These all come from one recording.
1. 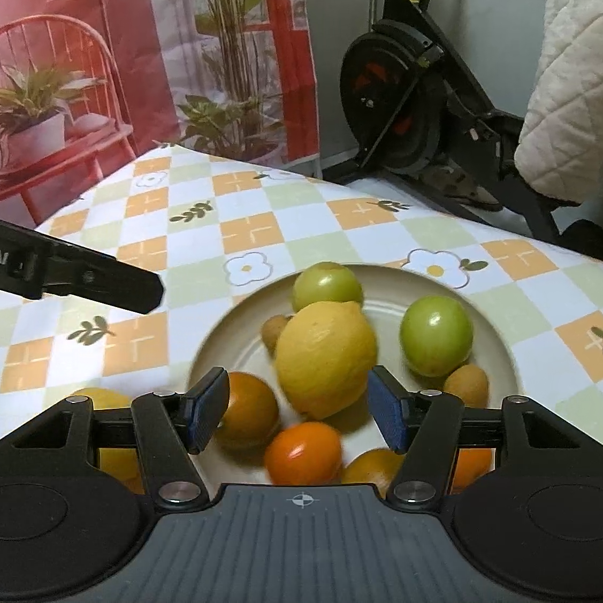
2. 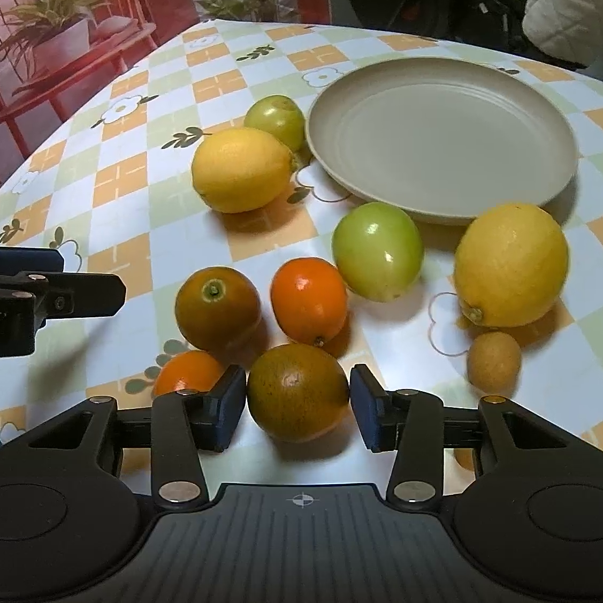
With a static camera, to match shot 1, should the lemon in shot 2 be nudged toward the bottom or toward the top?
Toward the bottom
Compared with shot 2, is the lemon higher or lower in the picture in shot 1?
Lower
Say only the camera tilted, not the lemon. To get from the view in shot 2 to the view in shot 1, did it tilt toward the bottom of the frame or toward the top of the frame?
Toward the top of the frame
